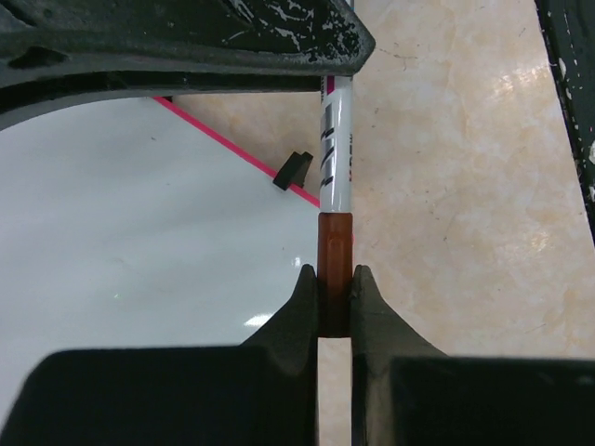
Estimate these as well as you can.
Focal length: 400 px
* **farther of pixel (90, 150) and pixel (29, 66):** Pixel (90, 150)
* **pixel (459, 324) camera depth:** 35.7 cm
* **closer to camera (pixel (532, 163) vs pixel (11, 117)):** Pixel (11, 117)
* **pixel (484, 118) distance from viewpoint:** 28.6 cm
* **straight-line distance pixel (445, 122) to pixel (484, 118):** 2.8 cm
